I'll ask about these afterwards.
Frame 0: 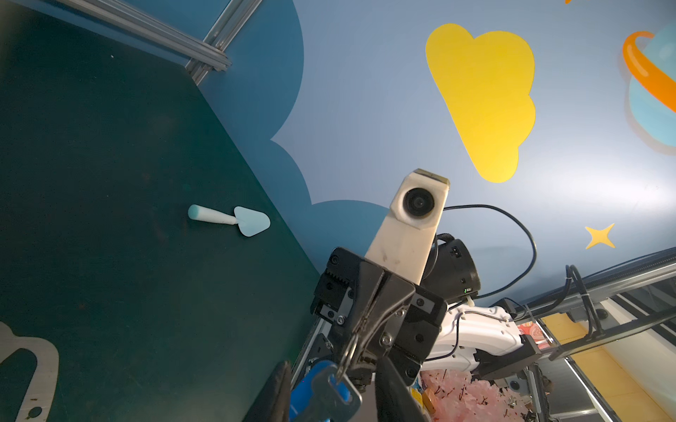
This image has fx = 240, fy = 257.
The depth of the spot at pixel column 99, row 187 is 13.3 in.
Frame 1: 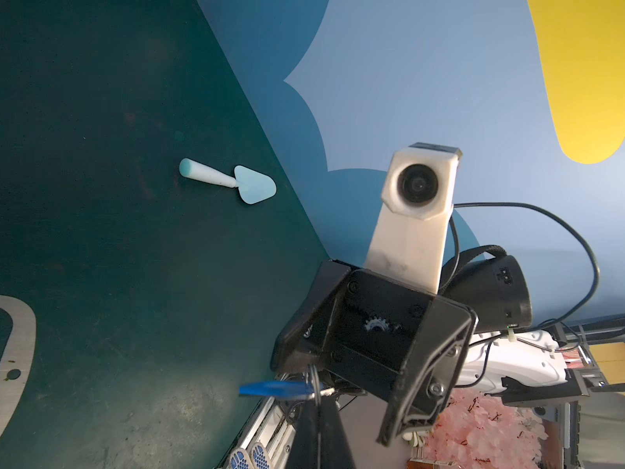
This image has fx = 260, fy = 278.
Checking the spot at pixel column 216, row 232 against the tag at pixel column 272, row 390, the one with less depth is the tag at pixel column 272, row 390.
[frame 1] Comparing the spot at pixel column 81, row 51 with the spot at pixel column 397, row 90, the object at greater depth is the spot at pixel column 397, row 90.
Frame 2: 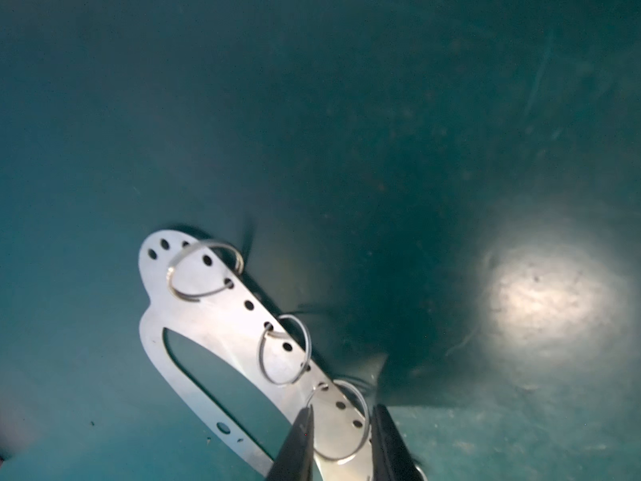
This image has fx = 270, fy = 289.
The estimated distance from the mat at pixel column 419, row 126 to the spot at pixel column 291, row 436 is 3.3 in.
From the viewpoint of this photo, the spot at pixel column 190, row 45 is 3.1 in away.
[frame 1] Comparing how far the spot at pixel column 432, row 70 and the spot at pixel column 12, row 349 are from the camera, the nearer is the spot at pixel column 12, row 349.
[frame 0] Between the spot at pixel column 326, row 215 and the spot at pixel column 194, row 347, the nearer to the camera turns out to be the spot at pixel column 194, row 347.
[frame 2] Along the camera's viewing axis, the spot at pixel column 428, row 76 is 2.4 in out.
